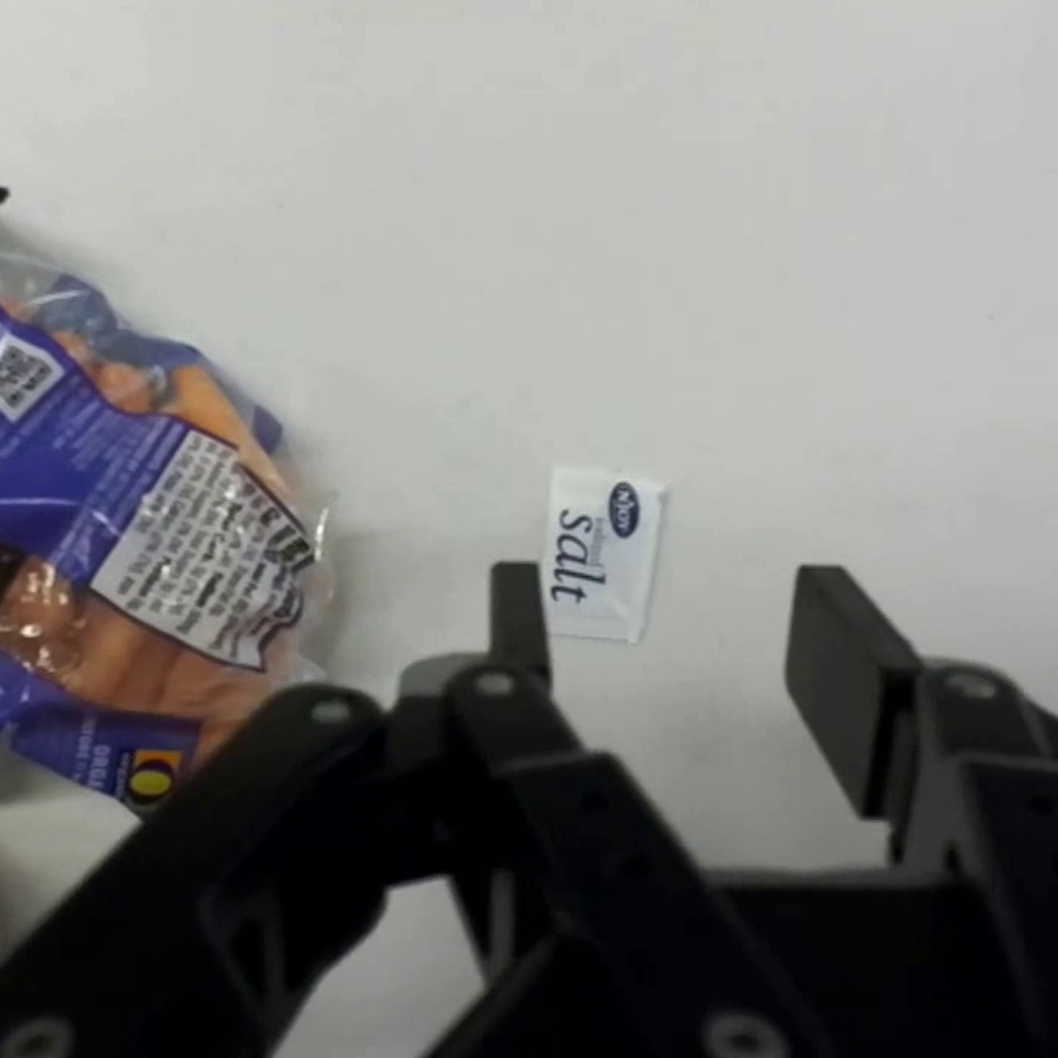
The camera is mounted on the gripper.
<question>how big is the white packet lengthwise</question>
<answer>It measures roughly 3.8cm.</answer>
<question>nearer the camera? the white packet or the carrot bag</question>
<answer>That's the carrot bag.</answer>
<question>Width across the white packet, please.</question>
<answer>2.5cm</answer>
